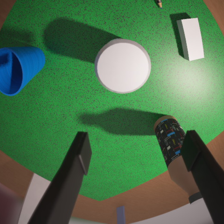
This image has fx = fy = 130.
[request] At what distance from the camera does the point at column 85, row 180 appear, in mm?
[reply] 493mm.
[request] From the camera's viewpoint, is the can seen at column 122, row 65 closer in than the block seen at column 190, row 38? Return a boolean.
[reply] True
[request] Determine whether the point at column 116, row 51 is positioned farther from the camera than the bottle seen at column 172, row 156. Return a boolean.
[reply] False
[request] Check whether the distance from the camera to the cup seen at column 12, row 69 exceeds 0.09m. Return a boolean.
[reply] True
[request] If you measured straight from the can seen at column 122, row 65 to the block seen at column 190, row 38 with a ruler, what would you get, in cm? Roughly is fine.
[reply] 18cm.
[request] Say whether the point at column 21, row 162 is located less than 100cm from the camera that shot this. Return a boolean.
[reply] True
